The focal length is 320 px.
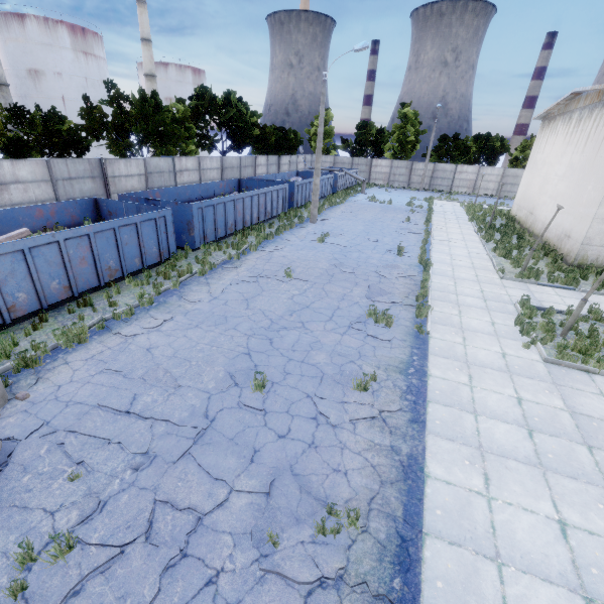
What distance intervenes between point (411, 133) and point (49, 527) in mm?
54199

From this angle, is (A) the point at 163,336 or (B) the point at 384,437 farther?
(A) the point at 163,336

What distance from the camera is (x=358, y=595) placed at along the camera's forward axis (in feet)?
13.1

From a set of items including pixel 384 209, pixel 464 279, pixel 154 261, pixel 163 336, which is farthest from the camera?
pixel 384 209

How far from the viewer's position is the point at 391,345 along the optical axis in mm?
9300

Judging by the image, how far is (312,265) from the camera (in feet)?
49.4

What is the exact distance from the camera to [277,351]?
865 centimetres

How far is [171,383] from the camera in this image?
717cm

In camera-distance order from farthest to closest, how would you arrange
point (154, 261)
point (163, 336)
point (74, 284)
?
point (154, 261)
point (74, 284)
point (163, 336)

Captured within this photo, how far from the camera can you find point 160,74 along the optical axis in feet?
198

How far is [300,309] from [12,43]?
184 ft

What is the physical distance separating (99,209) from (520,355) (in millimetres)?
17663

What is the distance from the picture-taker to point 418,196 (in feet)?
136

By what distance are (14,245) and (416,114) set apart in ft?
168

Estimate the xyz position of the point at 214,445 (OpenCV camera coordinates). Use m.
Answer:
(-1.60, 2.60, 5.79)

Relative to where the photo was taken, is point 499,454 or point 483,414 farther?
point 483,414

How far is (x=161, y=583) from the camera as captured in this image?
395 centimetres

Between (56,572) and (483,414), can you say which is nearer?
(56,572)

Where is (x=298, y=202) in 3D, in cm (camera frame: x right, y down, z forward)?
(-30, -850, 2763)

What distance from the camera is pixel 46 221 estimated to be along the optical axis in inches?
510

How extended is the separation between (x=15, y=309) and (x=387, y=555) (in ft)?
34.7

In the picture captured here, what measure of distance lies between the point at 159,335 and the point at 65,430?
11.3ft

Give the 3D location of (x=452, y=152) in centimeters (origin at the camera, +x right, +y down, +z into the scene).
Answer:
(2149, -2140, 4717)
